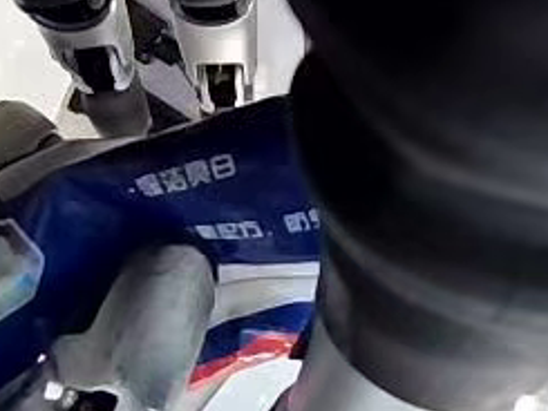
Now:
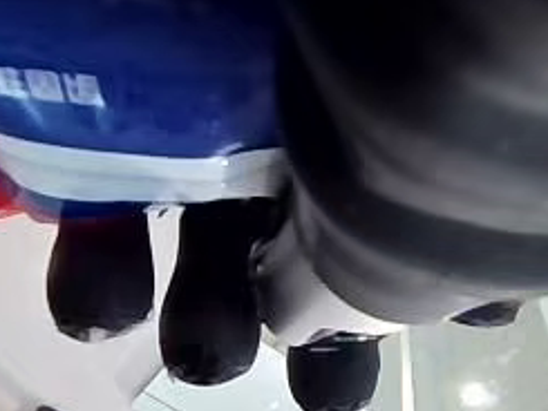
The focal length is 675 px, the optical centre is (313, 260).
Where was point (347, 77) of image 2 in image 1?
on the gripper
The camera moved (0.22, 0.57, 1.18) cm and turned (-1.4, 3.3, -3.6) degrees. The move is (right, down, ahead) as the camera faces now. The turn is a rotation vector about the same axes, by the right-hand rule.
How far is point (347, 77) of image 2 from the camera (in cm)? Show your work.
In image 1: it moves with the camera, so can't triangulate
Depth by eye: about 6.3 cm
